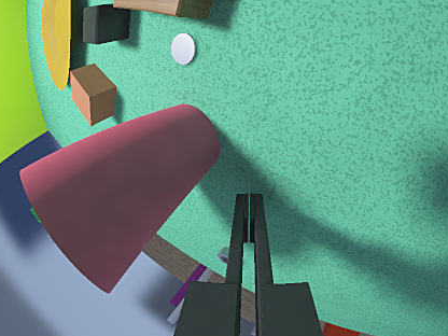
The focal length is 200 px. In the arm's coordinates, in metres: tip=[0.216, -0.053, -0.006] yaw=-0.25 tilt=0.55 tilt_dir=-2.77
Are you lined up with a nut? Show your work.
Nut: at (223, 253)
Spot straight below the gripper: (254, 197)
Offset right in the image ≈ -0.025 m
Offset up in the image ≈ -0.080 m
Image right, in the arm's axes = (cos(yaw), sin(yaw)) = (cos(-0.25), sin(-0.25)) = (0.969, -0.247)
Image up, in the arm's axes = (-sin(yaw), cos(yaw)) = (0.247, 0.969)
Move = offset right × image right + offset up × image up = -0.025 × (0.969, -0.247) + (-0.080) × (0.247, 0.969) = (-0.044, -0.071) m
Target = tip + move = (0.216, -0.053) + (-0.044, -0.071) = (0.172, -0.124) m
Length of the move = √((-0.044)² + (-0.071)²) = 0.084 m
Lined up (within 0.02 m)? 0.084 ≥ 0.02, so no
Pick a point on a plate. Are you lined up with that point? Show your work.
Plate: at (61, 42)
Spot straight below the gripper: (254, 197)
Offset right in the image ≈ -0.295 m
Offset up in the image ≈ 0.145 m
Image right, in the arm's axes = (cos(yaw), sin(yaw)) = (cos(-0.25), sin(-0.25)) = (0.969, -0.247)
Image up, in the arm's axes = (-sin(yaw), cos(yaw)) = (0.247, 0.969)
Move = offset right × image right + offset up × image up = -0.295 × (0.969, -0.247) + 0.145 × (0.247, 0.969) = (-0.250, 0.213) m
Target = tip + move = (0.216, -0.053) + (-0.250, 0.213) = (-0.034, 0.160) m
Length of the move = √((-0.250)² + 0.213²) = 0.328 m
Lined up (within 0.02 m)? 0.328 ≥ 0.02, so no
